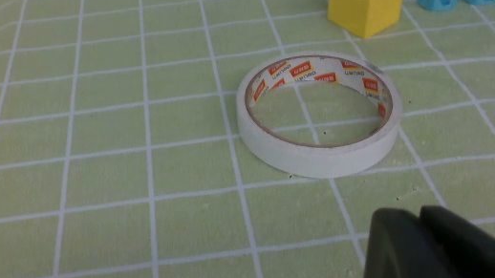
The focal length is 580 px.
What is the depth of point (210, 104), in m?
0.375
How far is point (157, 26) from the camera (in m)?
0.455
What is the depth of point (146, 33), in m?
0.447
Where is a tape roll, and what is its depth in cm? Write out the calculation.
Location: (313, 160)
Edge pixels: (237, 115), (400, 115)
Size in pixels = 400 - 237 = 163 px
True size ~ 9.0 cm
Distance = focal length * true size / size in pixels = 580 * 9.0 / 163 = 32.0 cm
